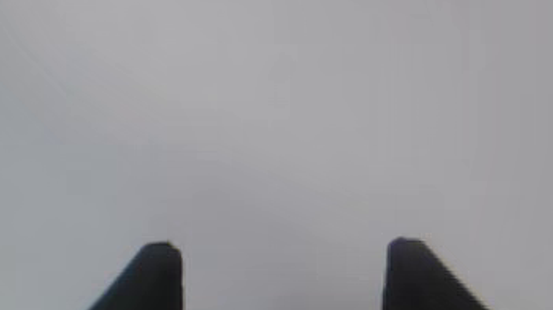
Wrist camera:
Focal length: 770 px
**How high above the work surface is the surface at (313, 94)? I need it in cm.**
Approximately 0.0 cm

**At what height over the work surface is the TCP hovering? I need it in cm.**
Approximately 26.1 cm

